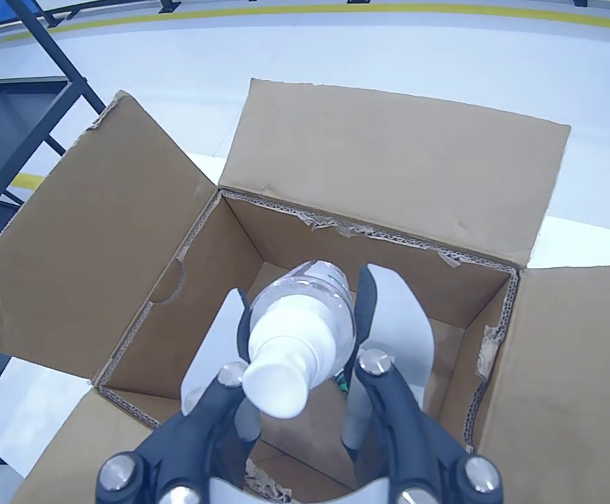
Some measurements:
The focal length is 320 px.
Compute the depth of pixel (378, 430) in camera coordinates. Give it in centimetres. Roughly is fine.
around 8 centimetres
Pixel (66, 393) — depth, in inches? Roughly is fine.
around 18 inches
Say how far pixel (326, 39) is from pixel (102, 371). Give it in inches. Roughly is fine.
around 84 inches
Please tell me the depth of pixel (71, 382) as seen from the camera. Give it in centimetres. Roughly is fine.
around 46 centimetres
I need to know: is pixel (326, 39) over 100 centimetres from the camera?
yep
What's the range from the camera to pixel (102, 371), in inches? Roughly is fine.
around 11 inches
